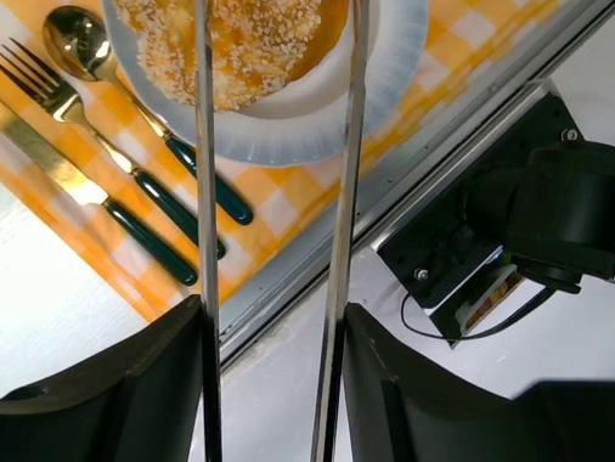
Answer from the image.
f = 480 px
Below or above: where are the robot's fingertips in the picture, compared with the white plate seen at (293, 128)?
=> Below
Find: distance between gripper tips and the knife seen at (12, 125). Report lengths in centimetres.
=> Approximately 25.9 centimetres
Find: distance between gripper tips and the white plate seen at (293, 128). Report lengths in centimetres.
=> Approximately 20.1 centimetres
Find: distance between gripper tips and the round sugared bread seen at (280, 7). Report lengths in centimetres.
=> Approximately 15.0 centimetres
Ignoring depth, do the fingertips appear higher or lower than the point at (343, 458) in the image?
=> Higher
